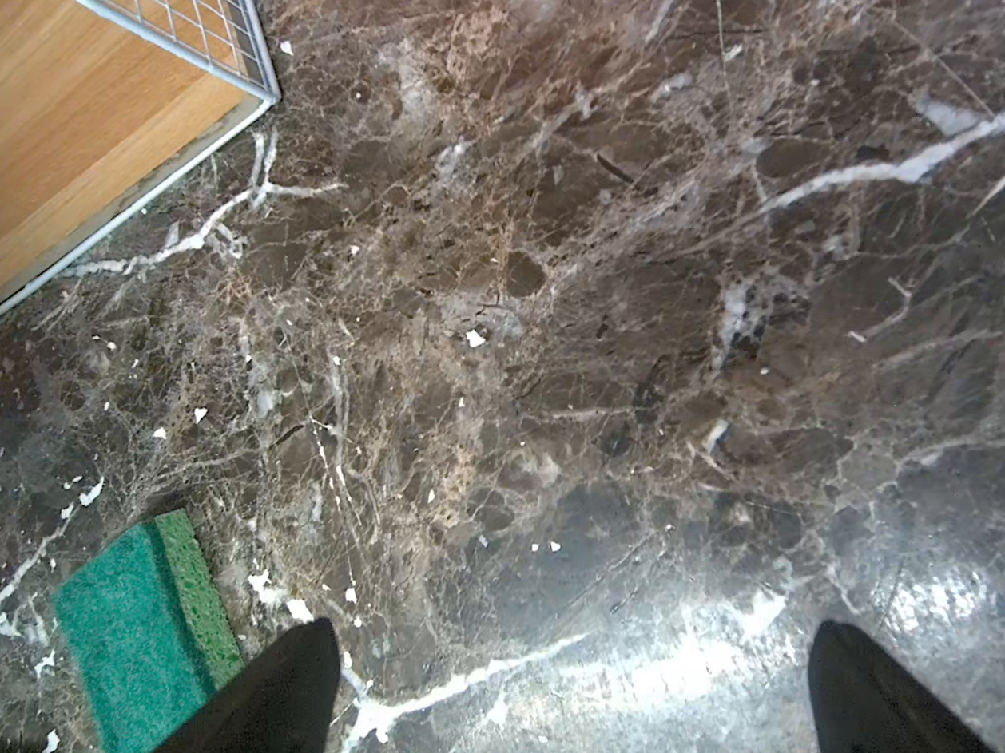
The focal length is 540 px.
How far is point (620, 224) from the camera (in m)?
0.195
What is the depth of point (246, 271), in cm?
25.1
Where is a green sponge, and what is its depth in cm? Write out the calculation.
Position in the image: (141, 612)
Opposite edges: (80, 668), (224, 614)
Size in the image = sqrt((224 - 80)^2 + (668 - 614)^2) = 154 px
Actual size ≈ 7.4 cm
Distance from the camera = focal length * actual size / size in the image = 540 * 7.4 / 154 = 25.9 cm
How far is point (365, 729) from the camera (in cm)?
22.4
